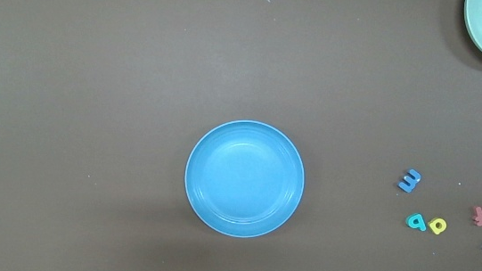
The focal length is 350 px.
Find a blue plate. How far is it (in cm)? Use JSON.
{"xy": [245, 168], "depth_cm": 59.0}
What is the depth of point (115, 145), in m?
0.602
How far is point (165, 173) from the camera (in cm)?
60.3
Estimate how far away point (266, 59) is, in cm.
57.9
